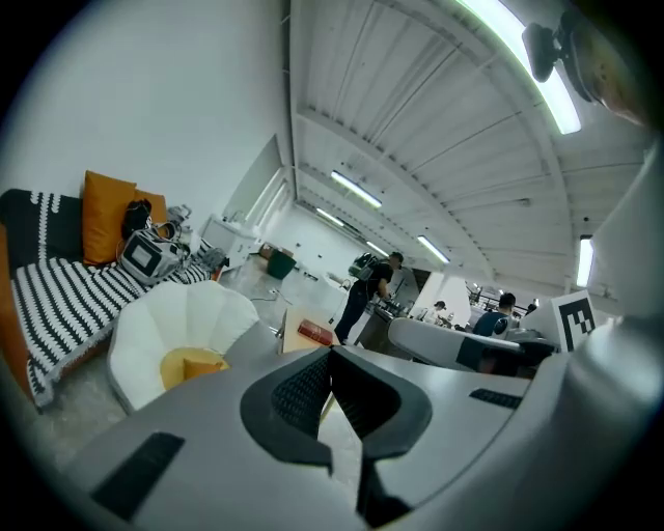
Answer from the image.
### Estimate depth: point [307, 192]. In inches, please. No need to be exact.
187 inches

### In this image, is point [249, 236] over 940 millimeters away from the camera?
yes

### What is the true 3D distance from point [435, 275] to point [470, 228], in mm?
2566 millimeters

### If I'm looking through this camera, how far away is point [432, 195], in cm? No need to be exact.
230 centimeters

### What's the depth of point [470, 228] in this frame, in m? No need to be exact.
2.37 meters

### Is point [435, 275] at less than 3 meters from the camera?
no

